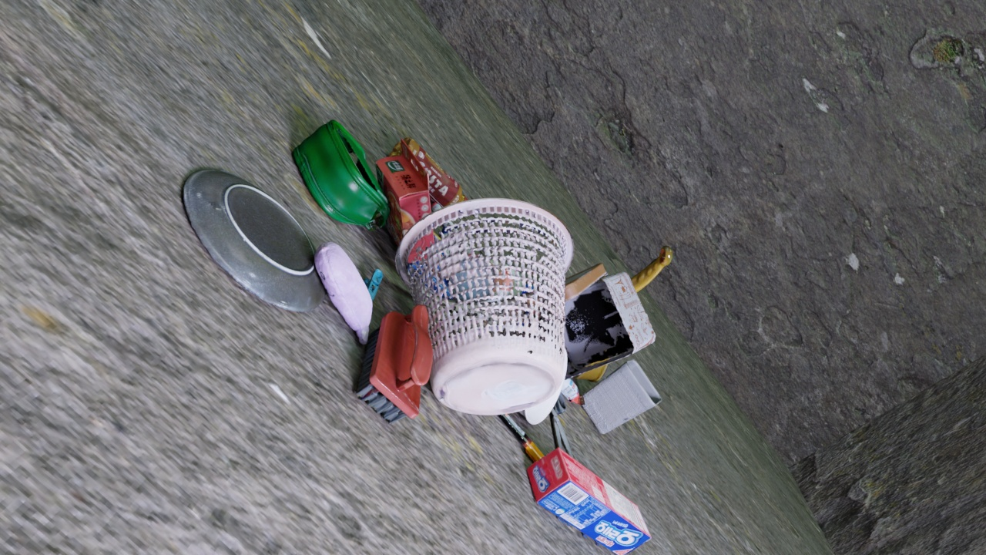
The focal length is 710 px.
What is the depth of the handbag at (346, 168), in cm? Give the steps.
Endpoints: (321, 125), (373, 228)
Physical span ~ 15.2 cm
Span in the image = sqrt((373 - 321)**2 + (228 - 125)**2) = 115 px
Depth = focal length * physical span / span in the image = 710 * 15.2 / 115 = 93.8 cm
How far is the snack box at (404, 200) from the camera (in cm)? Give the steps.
Endpoints: (379, 158), (398, 247)
Physical span ~ 12.1 cm
Span in the image = sqrt((398 - 379)**2 + (247 - 158)**2) = 91 px
Depth = focal length * physical span / span in the image = 710 * 12.1 / 91 = 94.4 cm
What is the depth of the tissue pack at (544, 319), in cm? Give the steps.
Endpoints: (556, 285), (561, 359)
Physical span ~ 13.5 cm
Span in the image = sqrt((561 - 556)**2 + (359 - 285)**2) = 74 px
Depth = focal length * physical span / span in the image = 710 * 13.5 / 74 = 129.5 cm
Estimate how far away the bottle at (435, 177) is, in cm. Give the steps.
Endpoints: (401, 139), (451, 204)
Physical span ~ 14.7 cm
Span in the image = sqrt((451 - 401)**2 + (204 - 139)**2) = 82 px
Depth = focal length * physical span / span in the image = 710 * 14.7 / 82 = 127.3 cm
